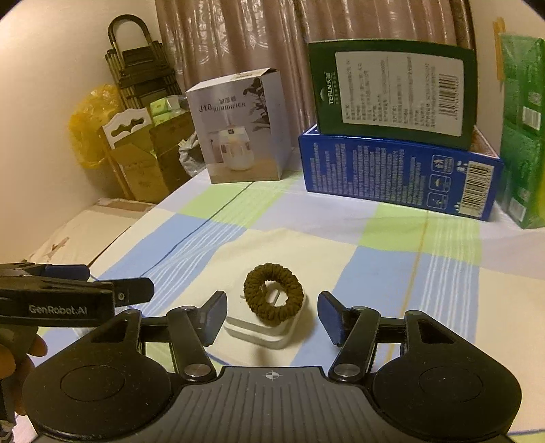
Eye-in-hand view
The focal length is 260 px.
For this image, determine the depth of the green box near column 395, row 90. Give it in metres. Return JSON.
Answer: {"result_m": 0.229}
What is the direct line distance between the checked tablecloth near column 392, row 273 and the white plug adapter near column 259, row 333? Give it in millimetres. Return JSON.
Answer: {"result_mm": 140}
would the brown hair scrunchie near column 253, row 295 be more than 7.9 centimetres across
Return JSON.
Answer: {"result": false}
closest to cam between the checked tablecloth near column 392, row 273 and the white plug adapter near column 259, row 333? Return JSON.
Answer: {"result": "white plug adapter"}
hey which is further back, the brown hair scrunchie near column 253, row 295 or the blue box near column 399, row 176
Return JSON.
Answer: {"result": "blue box"}
